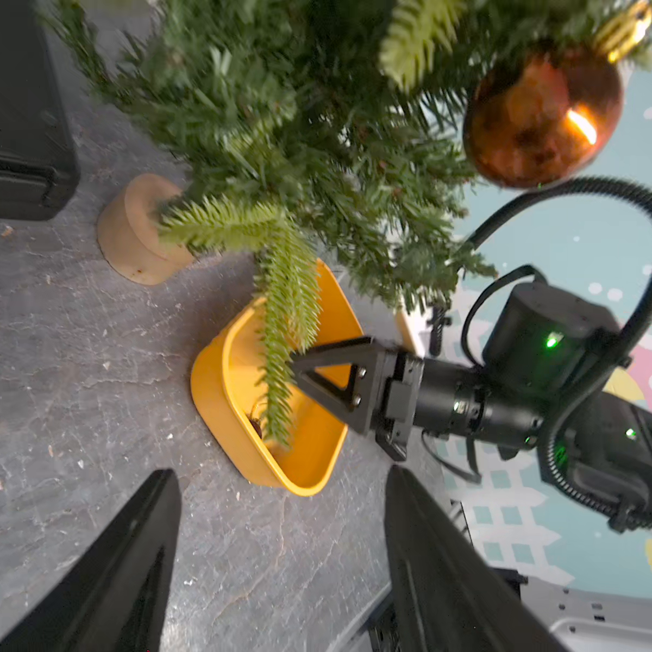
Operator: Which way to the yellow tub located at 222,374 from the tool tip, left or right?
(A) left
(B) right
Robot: A
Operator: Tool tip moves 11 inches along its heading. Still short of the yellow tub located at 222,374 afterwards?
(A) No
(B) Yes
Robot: A
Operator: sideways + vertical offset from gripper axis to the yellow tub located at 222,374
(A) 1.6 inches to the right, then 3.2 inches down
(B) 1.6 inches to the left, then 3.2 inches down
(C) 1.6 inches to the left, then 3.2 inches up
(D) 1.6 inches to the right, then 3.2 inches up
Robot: B
